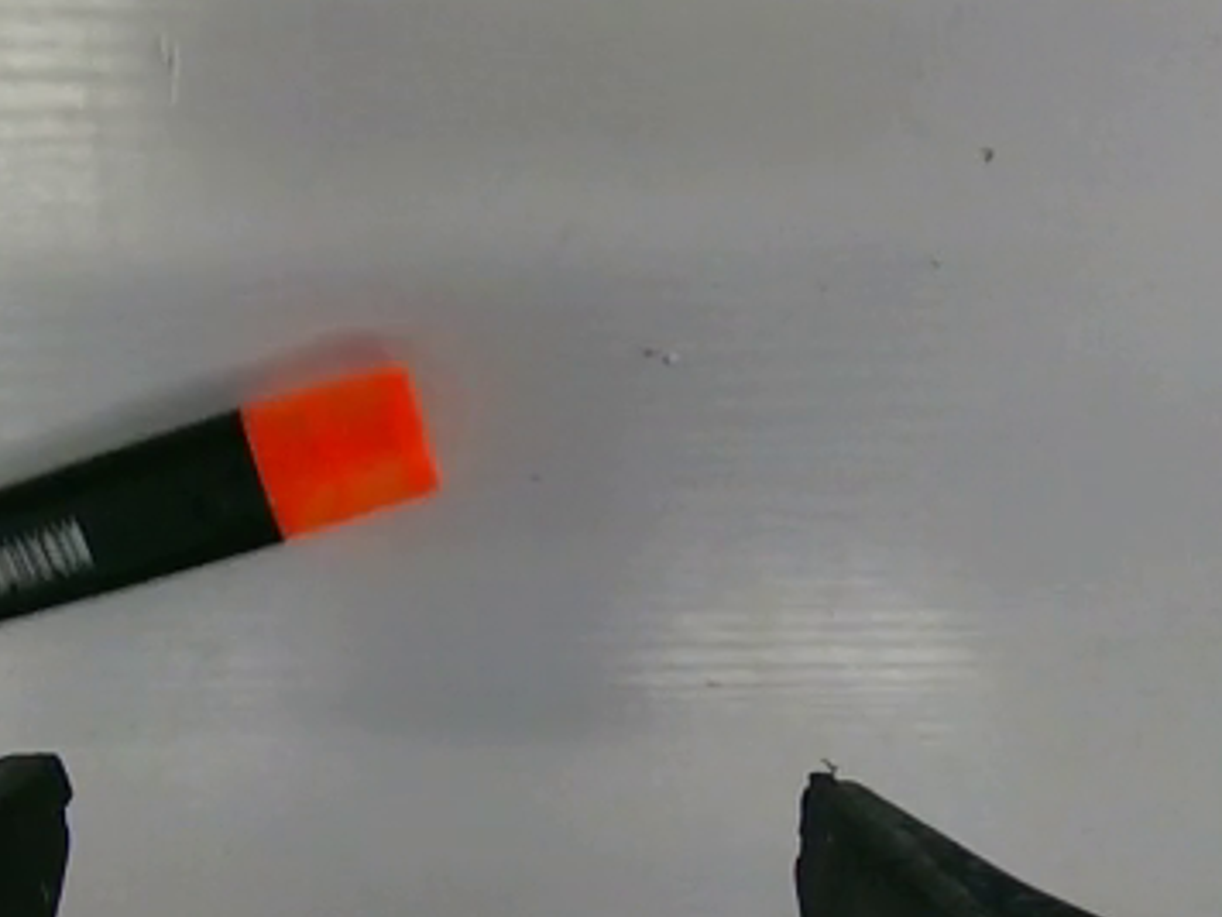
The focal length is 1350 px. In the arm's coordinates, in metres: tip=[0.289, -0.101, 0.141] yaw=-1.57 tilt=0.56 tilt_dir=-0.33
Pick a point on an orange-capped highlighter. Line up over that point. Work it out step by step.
Orange-capped highlighter: at (307, 461)
Going straight down, the gripper lands at: (327, 523)
Offset right in the picture: about -0.004 m
Offset up in the picture: about 0.012 m
Picture right, in the arm's axes = (cos(yaw), sin(yaw)) = (cos(-1.57), sin(-1.57)) = (0.001, -1.000)
Picture up, in the arm's axes = (-sin(yaw), cos(yaw)) = (1.000, 0.001)
Move = offset right * picture right + offset up * picture up = -0.004 * (0.001, -1.000) + 0.012 * (1.000, 0.001) = (0.012, 0.004) m
Target = tip + move = (0.289, -0.101) + (0.012, 0.004) = (0.301, -0.097) m
Distance to move = sqrt(0.012^2 + 0.004^2) = 0.013 m
Lined up before the move (within 0.02 m)? 0.013 < 0.02, so yes
